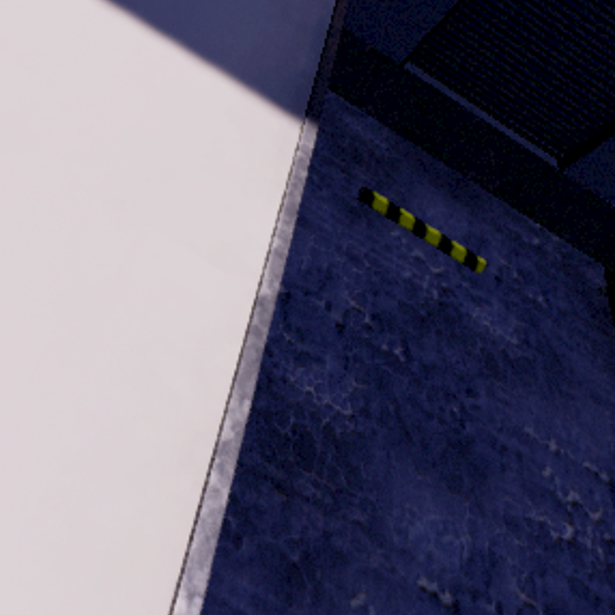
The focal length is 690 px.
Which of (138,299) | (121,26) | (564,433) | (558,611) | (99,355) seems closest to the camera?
(99,355)

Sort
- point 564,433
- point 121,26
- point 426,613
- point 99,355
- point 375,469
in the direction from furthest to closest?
1. point 564,433
2. point 375,469
3. point 426,613
4. point 121,26
5. point 99,355

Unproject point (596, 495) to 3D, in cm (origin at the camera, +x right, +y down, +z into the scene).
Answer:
(350, 226, 957)

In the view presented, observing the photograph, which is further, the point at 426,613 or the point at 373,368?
the point at 373,368

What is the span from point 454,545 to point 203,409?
21.8ft

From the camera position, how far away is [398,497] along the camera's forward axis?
7.66m

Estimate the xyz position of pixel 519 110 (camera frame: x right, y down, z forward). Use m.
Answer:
(3.04, -2.95, 10.43)

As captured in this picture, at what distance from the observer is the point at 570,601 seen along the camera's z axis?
8.38 metres

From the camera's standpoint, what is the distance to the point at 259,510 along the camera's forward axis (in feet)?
21.7

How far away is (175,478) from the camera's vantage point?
160 centimetres

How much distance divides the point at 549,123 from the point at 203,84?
30.1 feet

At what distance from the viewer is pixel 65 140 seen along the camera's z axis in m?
1.92

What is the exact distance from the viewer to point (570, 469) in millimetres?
9547

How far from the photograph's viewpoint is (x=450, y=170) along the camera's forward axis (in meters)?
11.8

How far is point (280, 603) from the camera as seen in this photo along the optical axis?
6303 millimetres

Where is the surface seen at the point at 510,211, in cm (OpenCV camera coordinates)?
(335, -170, 1223)

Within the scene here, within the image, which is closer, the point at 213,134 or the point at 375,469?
the point at 213,134

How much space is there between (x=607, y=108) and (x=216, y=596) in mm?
8338

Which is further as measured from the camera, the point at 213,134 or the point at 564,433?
the point at 564,433

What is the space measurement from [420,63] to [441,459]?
5527 mm

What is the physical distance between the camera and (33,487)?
1400 millimetres

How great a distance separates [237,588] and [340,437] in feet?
6.62

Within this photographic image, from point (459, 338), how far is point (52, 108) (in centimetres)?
819
